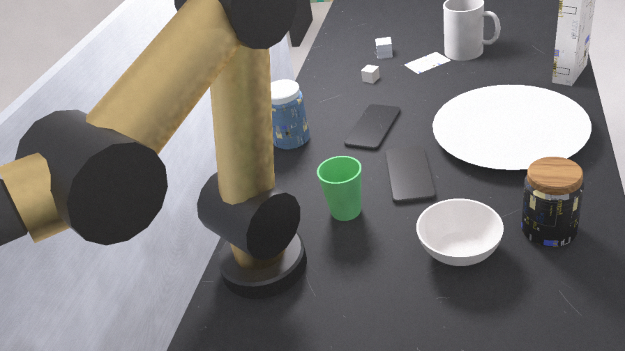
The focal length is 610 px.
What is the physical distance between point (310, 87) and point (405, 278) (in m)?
0.598

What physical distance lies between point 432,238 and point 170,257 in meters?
0.545

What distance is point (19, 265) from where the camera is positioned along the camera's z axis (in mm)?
799

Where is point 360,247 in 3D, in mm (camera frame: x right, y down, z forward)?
(73, 110, 920)

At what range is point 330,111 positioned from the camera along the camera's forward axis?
124.0 cm

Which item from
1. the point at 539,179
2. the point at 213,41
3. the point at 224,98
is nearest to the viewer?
the point at 213,41

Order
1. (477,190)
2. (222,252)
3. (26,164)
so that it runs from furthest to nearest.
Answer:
(477,190)
(222,252)
(26,164)

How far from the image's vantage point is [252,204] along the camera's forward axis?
2.588 ft

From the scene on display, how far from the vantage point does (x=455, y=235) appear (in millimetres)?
902

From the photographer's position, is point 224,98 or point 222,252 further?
point 222,252

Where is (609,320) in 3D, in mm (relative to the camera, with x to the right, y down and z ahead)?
(369, 180, 753)

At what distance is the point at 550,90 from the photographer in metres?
1.131

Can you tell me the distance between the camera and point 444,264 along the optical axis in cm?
86.6

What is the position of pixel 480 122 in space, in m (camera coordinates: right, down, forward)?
(0.311, -0.097, 1.118)

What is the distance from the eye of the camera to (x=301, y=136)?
3.736ft

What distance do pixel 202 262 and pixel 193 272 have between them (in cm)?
4.5

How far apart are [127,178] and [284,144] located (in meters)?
0.611

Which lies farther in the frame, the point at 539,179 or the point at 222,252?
the point at 222,252

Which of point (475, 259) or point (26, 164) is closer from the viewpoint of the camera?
point (26, 164)

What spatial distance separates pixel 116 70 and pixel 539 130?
73.5 centimetres

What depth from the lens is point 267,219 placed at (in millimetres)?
802

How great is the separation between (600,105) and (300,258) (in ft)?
2.105

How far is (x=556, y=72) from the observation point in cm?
117.4
